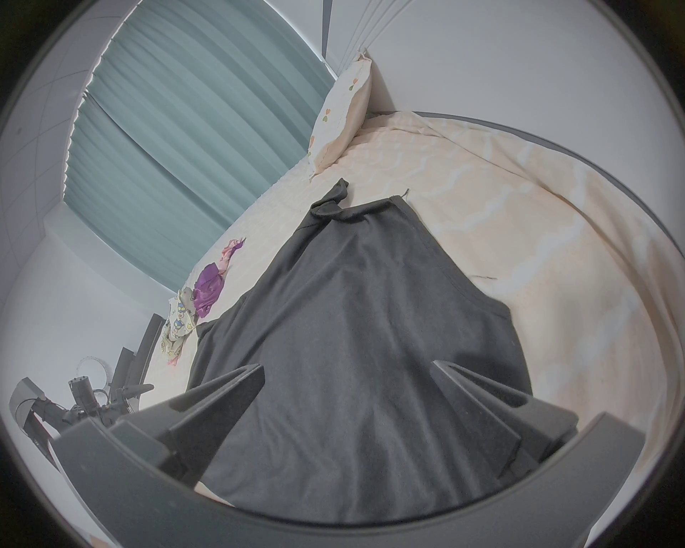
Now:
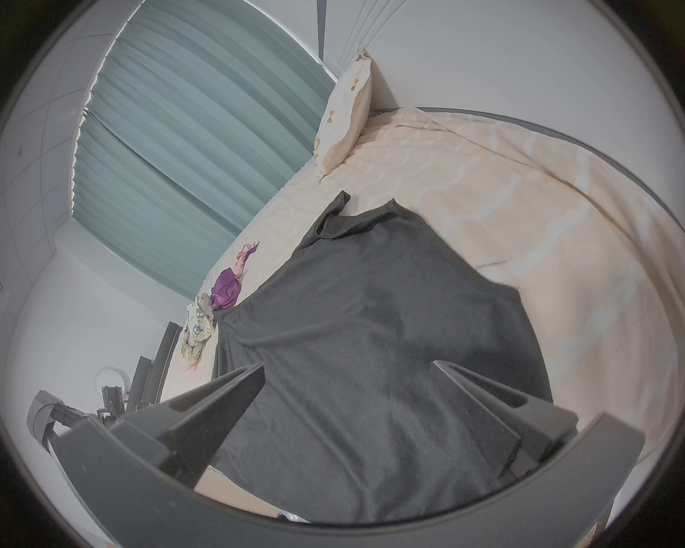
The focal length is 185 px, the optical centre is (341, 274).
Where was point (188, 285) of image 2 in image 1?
[174, 279]
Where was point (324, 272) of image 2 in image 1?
[304, 274]
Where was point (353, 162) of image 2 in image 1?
[346, 162]
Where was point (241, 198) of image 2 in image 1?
[232, 192]
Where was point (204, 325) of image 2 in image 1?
[185, 320]
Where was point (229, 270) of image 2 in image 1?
[213, 265]
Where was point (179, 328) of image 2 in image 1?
[163, 320]
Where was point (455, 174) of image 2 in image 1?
[445, 181]
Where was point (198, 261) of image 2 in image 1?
[186, 253]
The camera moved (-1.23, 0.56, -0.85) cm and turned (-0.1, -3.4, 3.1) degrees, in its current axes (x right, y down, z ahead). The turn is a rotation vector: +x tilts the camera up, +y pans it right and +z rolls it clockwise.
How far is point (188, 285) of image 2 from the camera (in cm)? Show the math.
Match in image 1: (174, 279)
Lens distortion: too large to triangulate
Depth by eye ≈ 219.9 cm
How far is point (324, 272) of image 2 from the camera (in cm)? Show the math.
Match in image 1: (304, 274)
Lens distortion: small
With the camera's turn undone = (304, 274) rotated by (0.1, 3.4, -3.1) degrees = (315, 275)
Disparity in x = 315 - 324 = -9 px, too small to triangulate
Depth by eye ≈ 27.8 cm
